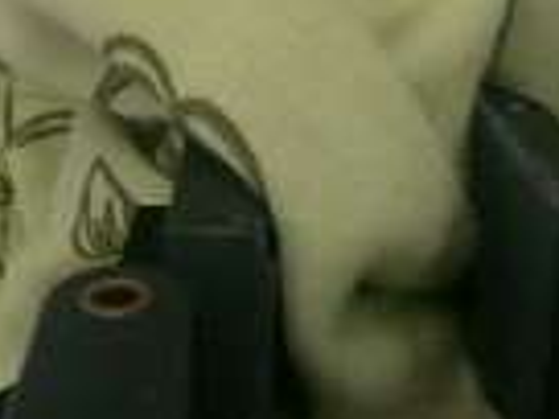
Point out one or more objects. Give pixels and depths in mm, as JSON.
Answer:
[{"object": "cloth", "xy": [265, 6], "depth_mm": 86}]

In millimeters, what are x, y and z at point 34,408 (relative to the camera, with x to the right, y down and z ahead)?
(-17, 14, 63)

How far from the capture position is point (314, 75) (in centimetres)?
8.5

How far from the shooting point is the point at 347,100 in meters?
0.085

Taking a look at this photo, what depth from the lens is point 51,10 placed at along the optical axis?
3.71 inches

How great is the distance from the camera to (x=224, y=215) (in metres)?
0.082

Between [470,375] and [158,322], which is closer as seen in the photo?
[158,322]

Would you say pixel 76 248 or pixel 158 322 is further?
pixel 76 248

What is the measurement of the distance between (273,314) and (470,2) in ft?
0.131

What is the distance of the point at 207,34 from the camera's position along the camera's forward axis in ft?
0.284

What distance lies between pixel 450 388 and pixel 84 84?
5.2 cm

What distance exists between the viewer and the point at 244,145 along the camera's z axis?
0.085 meters

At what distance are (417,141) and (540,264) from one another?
0.64 inches

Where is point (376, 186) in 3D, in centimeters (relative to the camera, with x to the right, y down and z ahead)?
(0.9, -0.2, 8.5)

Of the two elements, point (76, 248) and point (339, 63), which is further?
point (76, 248)

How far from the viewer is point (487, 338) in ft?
0.305

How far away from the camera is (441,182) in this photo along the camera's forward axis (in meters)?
0.088
